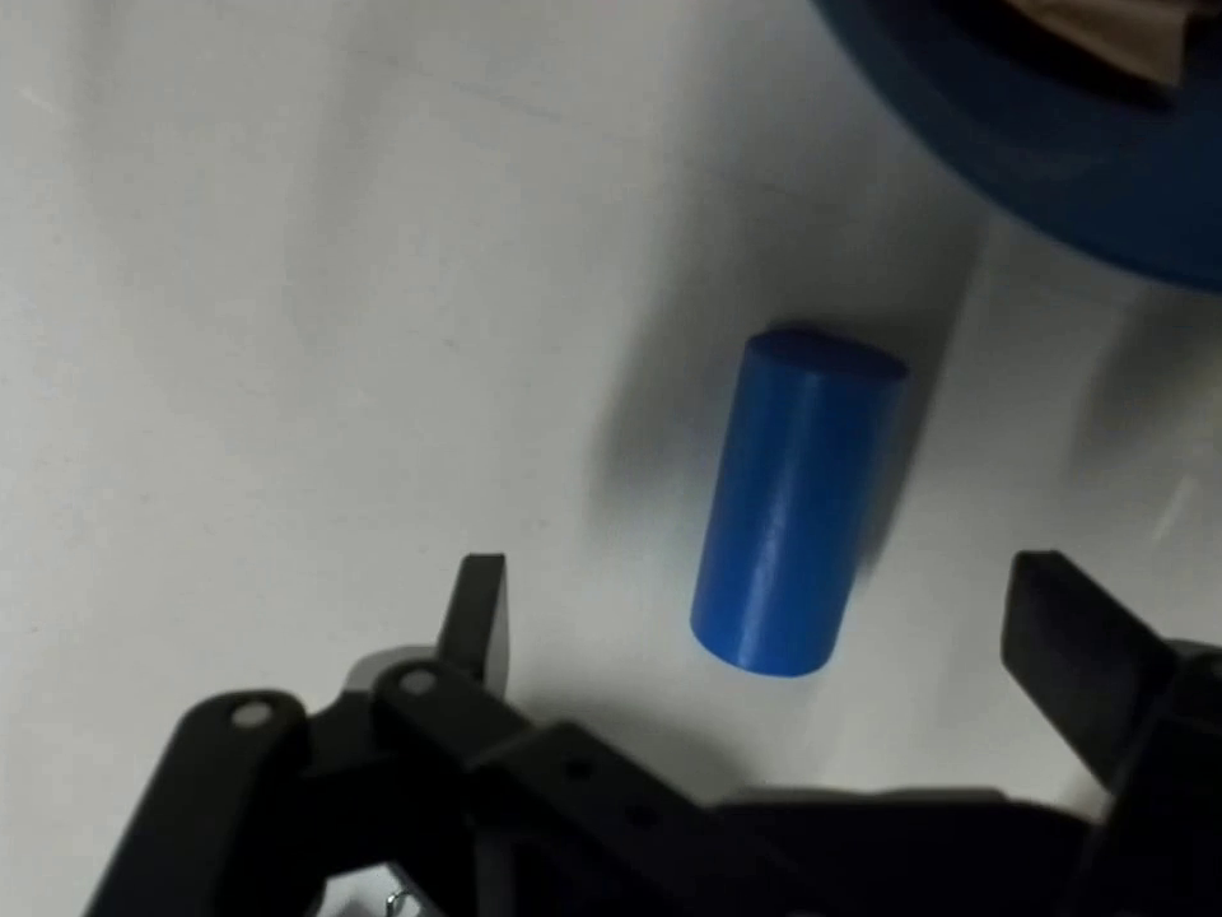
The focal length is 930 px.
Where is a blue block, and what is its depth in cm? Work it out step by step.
Position in the image: (797, 502)
Edges: (766, 675), (837, 334)
Size in pixels = √((837 − 766)² + (675 − 334)²) = 348 px
Real size ≈ 6.4 cm
Distance = focal length × real size / size in pixels = 930 × 6.4 / 348 = 17.1 cm
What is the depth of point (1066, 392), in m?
0.19
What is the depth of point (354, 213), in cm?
15.6
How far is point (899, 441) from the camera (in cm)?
18.7
